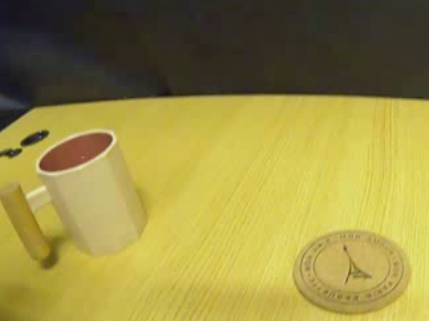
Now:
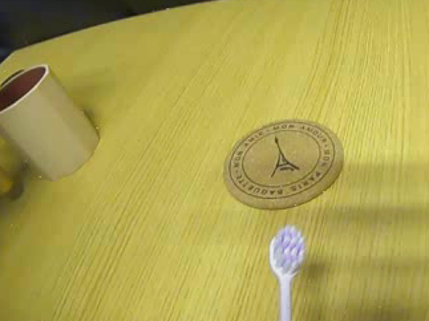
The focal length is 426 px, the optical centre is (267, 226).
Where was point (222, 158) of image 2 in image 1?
[290, 260]
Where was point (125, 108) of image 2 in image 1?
[174, 193]
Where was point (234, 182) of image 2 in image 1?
[306, 285]
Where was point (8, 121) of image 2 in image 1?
[65, 183]
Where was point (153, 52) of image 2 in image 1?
[199, 138]
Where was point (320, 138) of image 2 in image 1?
[388, 250]
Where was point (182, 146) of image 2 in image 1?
[244, 242]
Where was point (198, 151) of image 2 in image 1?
[263, 250]
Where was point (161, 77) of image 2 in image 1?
[211, 167]
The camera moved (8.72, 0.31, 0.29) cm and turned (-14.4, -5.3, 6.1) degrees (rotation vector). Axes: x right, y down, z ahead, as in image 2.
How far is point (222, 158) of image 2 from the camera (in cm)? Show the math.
Same point in image 1: (290, 260)
Lens distortion: too large to triangulate
Estimated depth ≈ 34.9 cm
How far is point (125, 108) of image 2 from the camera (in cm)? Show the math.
Same point in image 1: (174, 193)
Lens distortion: too large to triangulate
Estimated depth ≈ 43.4 cm
